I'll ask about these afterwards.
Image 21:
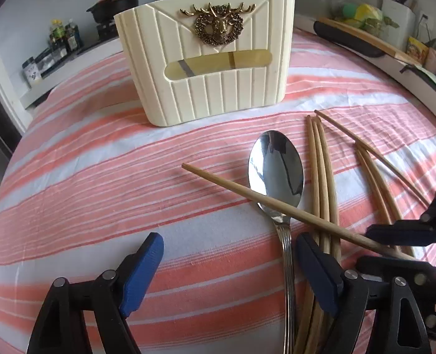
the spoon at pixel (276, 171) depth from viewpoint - 127 mm
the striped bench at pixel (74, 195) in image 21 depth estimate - 147 mm
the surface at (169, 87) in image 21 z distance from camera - 154 mm
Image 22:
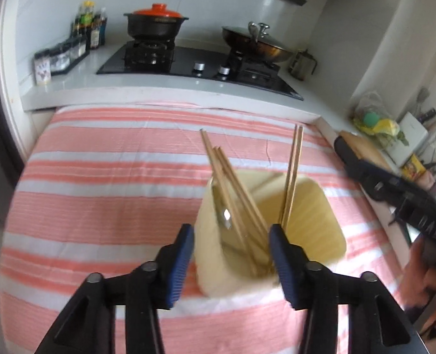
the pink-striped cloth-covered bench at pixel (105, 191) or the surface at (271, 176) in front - The surface at (271, 176)
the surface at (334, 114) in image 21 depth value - 185 mm
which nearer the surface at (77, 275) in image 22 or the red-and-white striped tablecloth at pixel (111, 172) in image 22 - The surface at (77, 275) in image 22
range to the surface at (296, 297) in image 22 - 65 mm
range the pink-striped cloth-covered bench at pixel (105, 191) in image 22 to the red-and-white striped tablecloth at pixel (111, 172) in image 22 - 43 mm
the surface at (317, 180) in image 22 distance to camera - 453 mm
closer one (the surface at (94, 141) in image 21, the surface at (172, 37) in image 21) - The surface at (172, 37) in image 21
